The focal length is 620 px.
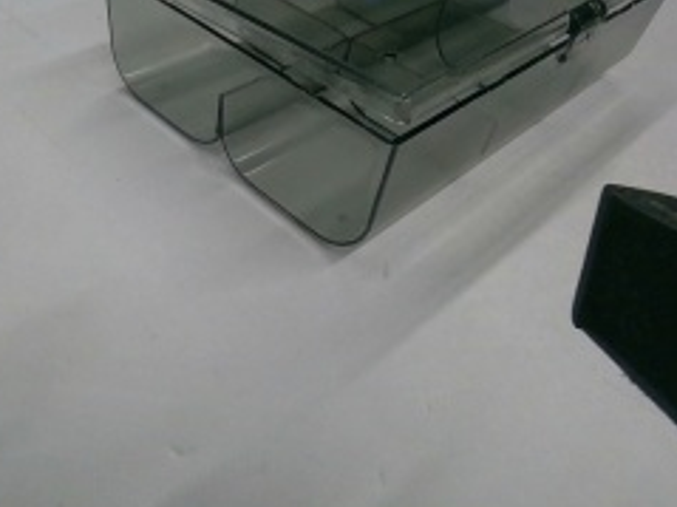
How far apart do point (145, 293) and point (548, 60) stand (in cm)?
14.0

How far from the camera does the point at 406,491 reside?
0.462 feet

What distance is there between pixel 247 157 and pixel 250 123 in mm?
13

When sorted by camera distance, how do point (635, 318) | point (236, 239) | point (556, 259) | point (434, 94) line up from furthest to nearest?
point (556, 259), point (236, 239), point (434, 94), point (635, 318)

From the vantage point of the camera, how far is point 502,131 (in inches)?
8.47

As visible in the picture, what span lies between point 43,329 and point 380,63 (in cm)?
16.4

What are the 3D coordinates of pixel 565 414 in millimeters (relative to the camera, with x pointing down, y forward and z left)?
(40, 164, -55)

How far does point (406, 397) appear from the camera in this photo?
0.515ft

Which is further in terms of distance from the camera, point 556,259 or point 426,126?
point 556,259

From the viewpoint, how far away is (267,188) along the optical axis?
0.626 ft

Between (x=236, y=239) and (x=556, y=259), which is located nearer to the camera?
(x=236, y=239)

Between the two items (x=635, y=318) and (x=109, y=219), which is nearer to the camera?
(x=635, y=318)

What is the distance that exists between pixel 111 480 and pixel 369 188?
0.093 m

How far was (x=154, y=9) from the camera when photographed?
183mm

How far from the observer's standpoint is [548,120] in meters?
0.259

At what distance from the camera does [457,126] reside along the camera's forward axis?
0.175m

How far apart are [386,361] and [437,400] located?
16 mm

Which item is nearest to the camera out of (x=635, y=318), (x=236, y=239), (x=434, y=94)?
(x=635, y=318)

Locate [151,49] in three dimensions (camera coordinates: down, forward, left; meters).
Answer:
(-0.067, 0.195, 0.062)

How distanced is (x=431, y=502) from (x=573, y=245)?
0.344 ft

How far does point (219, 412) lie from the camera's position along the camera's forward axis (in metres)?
0.143

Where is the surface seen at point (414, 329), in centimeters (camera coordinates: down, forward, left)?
(2.1, 17.2, -2.0)

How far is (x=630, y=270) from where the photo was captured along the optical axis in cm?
8.5
